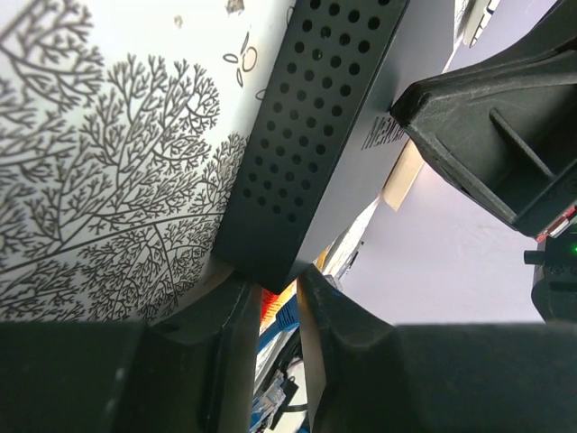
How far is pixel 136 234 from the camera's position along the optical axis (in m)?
0.074

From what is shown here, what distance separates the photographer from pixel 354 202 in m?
0.143

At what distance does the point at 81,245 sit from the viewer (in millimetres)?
62

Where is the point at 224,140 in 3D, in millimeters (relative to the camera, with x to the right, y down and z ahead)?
(-14, -19, 86)

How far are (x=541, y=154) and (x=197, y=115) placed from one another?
14.9 centimetres

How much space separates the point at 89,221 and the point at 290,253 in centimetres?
5.3

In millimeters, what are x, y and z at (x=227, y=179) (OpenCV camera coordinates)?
(-15, -11, 97)

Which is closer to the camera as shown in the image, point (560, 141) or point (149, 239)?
point (149, 239)

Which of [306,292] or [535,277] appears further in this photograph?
[535,277]

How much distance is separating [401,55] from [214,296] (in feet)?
0.264

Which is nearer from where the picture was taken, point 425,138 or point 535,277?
point 425,138

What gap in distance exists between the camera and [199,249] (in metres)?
0.103

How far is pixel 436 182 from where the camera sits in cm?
64.3

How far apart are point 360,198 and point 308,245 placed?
0.055 metres

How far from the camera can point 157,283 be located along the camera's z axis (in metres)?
0.091

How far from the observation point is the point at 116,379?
3.0 centimetres

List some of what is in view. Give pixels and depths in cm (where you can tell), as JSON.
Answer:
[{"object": "blue plug", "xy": [290, 318], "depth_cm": 19.7}, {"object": "switch", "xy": [306, 144], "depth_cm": 8.9}, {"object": "red plug", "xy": [269, 298]}]

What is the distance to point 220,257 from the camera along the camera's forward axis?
11.0 cm
